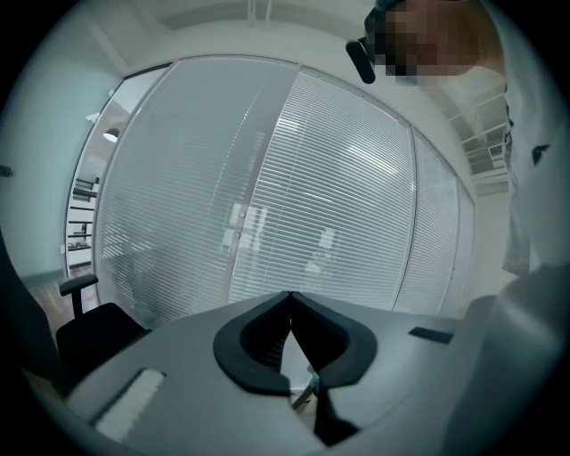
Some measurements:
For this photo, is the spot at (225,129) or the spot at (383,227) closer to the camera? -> The spot at (225,129)
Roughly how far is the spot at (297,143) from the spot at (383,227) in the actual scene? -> About 69.3 centimetres
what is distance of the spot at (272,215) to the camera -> About 62.1 centimetres
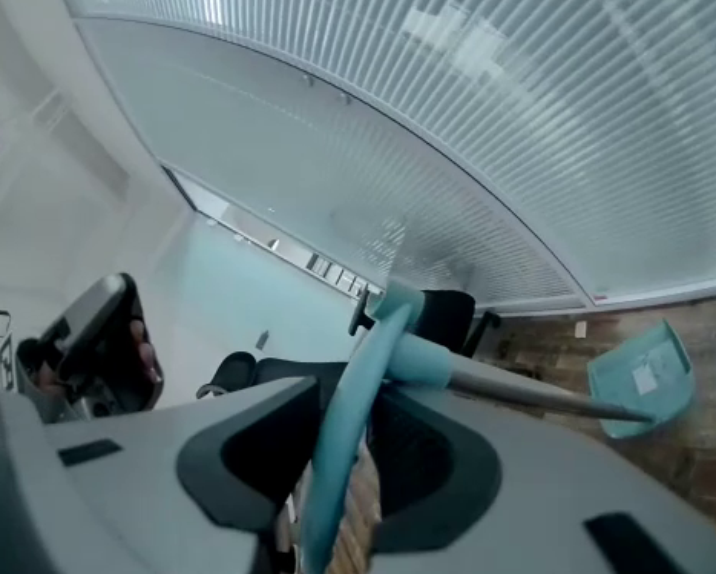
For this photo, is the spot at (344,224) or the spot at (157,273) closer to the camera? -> The spot at (344,224)
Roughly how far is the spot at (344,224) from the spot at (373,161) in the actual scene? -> About 44.1 centimetres
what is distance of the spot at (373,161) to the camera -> About 60.2 centimetres
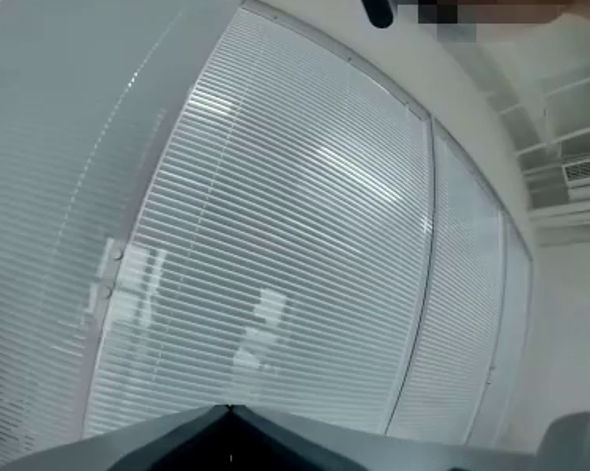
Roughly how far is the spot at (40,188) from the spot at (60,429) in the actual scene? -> About 64.7 centimetres
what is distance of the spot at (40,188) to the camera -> About 39.1 centimetres
